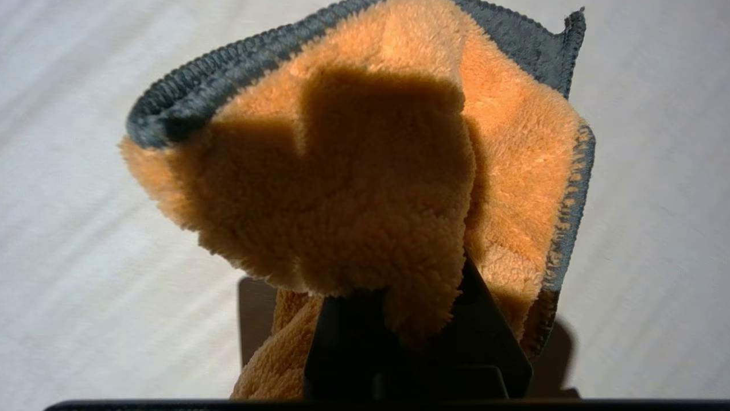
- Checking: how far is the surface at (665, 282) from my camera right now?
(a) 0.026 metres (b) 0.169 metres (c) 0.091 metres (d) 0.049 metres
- b
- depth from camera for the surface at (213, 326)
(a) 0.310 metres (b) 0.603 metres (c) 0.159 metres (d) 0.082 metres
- c
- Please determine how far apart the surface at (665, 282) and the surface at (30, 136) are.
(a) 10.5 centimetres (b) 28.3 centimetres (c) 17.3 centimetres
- b
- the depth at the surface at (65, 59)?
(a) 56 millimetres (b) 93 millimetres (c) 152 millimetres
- c
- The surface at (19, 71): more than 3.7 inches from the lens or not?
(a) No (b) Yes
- b
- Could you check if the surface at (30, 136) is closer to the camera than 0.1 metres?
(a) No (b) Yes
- a
